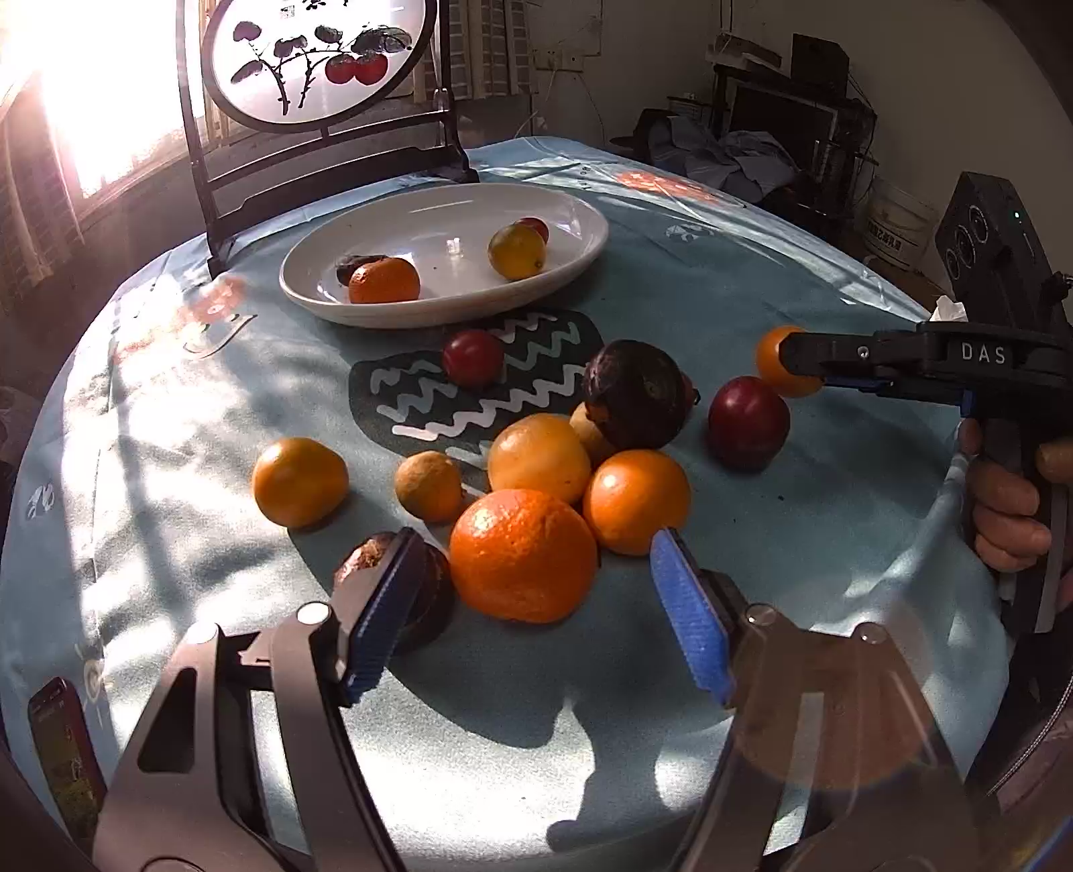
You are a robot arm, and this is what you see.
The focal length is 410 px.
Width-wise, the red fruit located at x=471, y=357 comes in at 3.1 cm.
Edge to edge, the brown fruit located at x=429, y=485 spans 2.6 cm.
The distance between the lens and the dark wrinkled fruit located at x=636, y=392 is 14.6 cm.
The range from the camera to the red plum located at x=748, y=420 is 15.7 cm.
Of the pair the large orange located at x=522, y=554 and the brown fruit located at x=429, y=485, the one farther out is the brown fruit.
